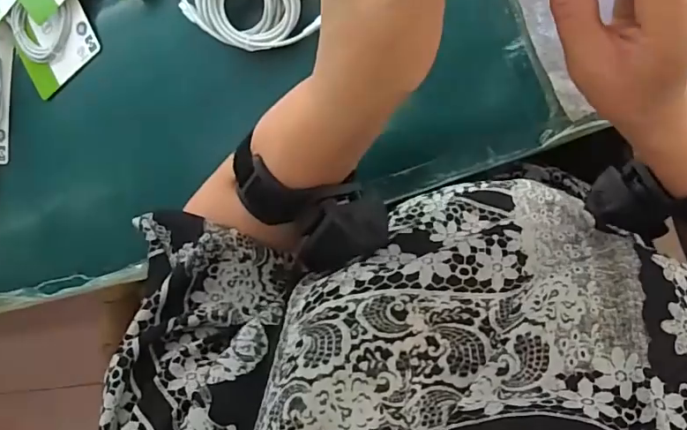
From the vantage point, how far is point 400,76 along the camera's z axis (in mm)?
240

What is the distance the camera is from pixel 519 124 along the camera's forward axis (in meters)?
0.42

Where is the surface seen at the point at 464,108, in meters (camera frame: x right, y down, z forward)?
(0.099, -0.087, 0.430)

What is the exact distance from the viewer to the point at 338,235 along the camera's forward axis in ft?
0.99

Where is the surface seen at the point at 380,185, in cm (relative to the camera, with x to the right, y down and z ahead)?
(3.1, -2.5, 45.9)

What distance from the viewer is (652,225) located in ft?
1.09

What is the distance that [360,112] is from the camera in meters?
0.25

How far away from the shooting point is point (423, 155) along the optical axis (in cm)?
44.6

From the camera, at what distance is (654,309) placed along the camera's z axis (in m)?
0.23

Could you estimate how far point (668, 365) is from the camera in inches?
8.02

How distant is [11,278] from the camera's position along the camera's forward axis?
596mm
